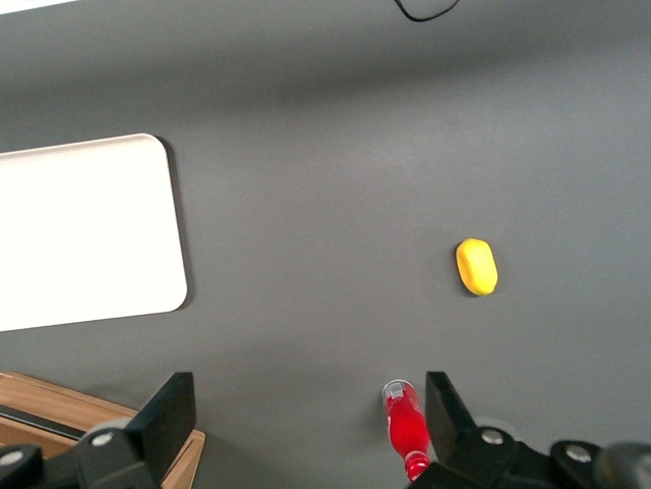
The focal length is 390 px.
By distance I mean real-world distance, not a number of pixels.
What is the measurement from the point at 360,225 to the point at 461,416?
1.586 ft

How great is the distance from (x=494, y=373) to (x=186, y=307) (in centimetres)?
48.1

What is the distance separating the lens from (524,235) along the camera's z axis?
581mm

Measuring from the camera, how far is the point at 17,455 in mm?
90

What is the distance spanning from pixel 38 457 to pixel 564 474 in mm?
122

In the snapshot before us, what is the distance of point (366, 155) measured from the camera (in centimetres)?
57.8

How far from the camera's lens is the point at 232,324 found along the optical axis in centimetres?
59.7

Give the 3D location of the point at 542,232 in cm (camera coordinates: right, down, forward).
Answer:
(31.6, -1.8, 58.0)

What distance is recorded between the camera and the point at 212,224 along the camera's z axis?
58.8 cm

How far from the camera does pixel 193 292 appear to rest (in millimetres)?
595

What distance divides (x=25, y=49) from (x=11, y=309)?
392 mm

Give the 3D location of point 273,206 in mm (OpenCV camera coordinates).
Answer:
(-85, -58, 585)

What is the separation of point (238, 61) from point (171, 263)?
1.036ft

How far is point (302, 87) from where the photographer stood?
1.881 ft

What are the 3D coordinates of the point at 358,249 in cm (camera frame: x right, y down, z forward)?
(4.2, 0.6, 58.7)

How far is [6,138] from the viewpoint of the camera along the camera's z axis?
58.5cm

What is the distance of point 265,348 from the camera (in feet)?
1.965

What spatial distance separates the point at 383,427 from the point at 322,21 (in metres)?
0.616
